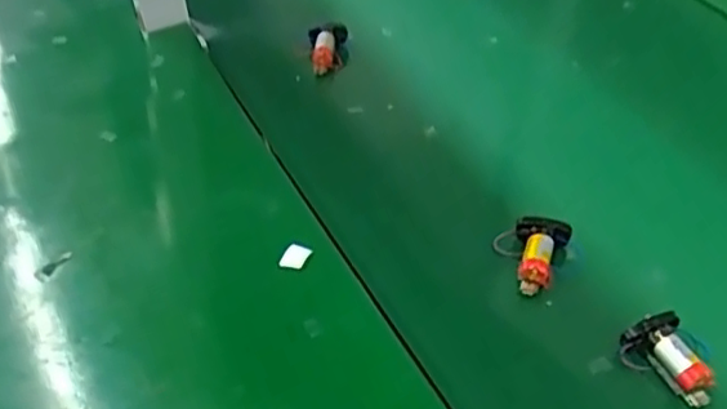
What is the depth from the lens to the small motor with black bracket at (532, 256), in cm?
47.0
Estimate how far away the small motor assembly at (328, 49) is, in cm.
63.9
